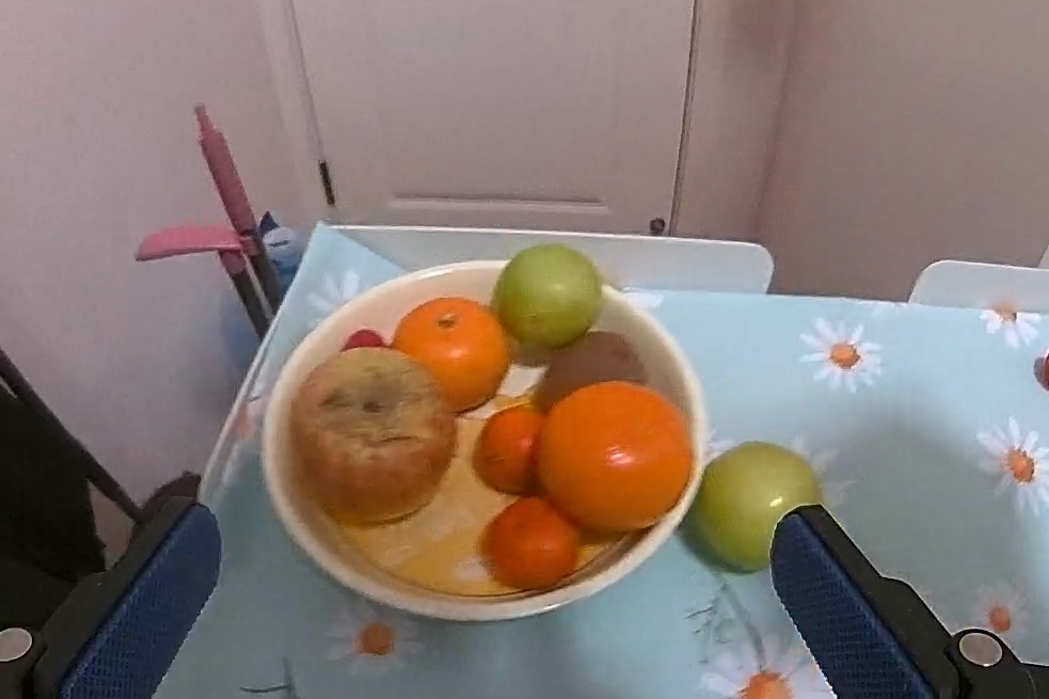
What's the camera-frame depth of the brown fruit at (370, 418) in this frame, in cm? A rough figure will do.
roughly 25 cm
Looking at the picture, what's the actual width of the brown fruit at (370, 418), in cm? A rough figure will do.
roughly 6 cm
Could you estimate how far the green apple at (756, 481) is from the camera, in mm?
roughly 238 mm
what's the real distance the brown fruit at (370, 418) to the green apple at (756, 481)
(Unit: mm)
roughly 152 mm
